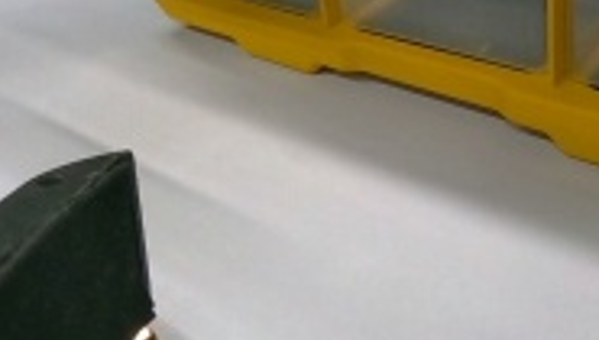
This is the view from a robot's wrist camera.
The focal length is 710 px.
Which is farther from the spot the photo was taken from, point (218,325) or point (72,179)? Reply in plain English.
For point (218,325) versus point (72,179), the deeper object is point (218,325).
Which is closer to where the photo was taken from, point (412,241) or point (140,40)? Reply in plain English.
Of point (140,40) and point (412,241), the one nearer the lens is point (412,241).
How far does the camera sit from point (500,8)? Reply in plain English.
Point (500,8) is at a depth of 26.7 cm.
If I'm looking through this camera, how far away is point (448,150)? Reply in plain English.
The image puts point (448,150) at a depth of 28.2 cm.
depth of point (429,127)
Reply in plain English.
The distance from the camera to point (429,127) comes out to 29.8 cm.
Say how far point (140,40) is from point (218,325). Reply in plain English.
The distance of point (140,40) from point (218,325) is about 24.5 cm.
